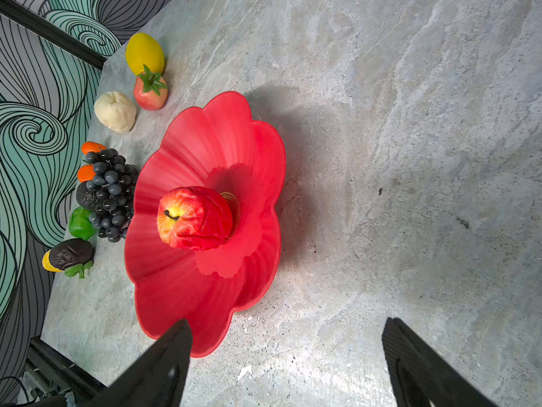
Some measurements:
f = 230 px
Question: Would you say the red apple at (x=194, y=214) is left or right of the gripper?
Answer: left

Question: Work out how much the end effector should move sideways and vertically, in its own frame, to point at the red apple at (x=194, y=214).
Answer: left by 8.8 cm; down by 2.2 cm

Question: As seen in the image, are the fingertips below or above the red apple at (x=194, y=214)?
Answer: below

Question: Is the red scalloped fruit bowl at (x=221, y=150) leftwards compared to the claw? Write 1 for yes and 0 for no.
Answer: 1

